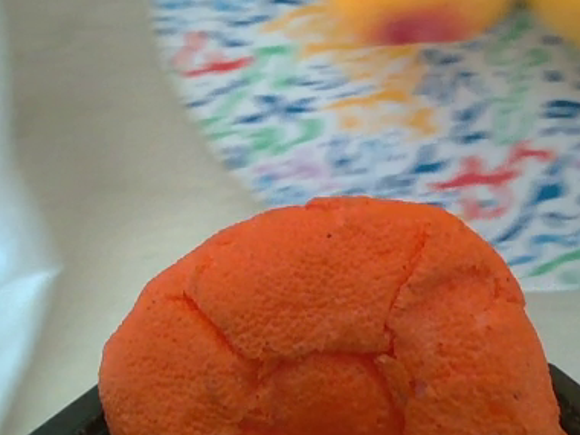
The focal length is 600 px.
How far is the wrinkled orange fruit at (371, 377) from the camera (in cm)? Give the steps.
True span ≈ 5.7 cm
Opposite edges: (99, 377), (548, 377)
Apparent span = 548 − 99 = 449 px
Distance from the camera = focal length × true span / apparent span = 600 × 5.7 / 449 = 7.6 cm
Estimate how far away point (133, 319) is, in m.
0.080
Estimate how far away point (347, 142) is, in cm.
19.8
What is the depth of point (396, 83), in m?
0.201
